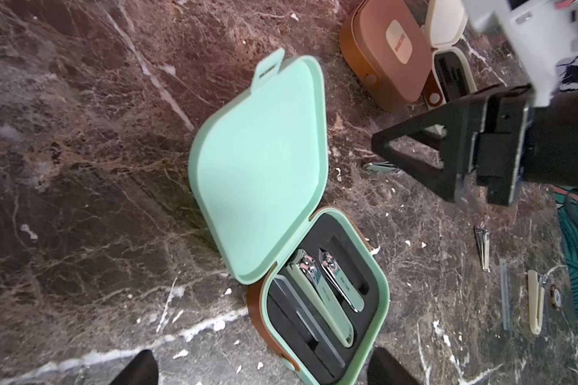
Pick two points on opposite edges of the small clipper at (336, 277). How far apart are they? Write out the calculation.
Physical size ≈ 5.9 cm
Edges: (319, 252), (360, 311)
Apparent size = √((360 − 319)² + (311 − 252)²) = 72 px
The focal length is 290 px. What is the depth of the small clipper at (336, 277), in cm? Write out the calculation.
Distance = focal length × physical size / apparent size = 290 × 5.9 / 72 = 23.8 cm
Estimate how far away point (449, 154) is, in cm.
19.9
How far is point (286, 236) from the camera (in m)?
0.206
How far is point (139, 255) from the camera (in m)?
0.172
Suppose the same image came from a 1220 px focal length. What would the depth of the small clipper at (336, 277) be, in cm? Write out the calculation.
Distance = focal length × physical size / apparent size = 1220 × 5.9 / 72 = 100.0 cm
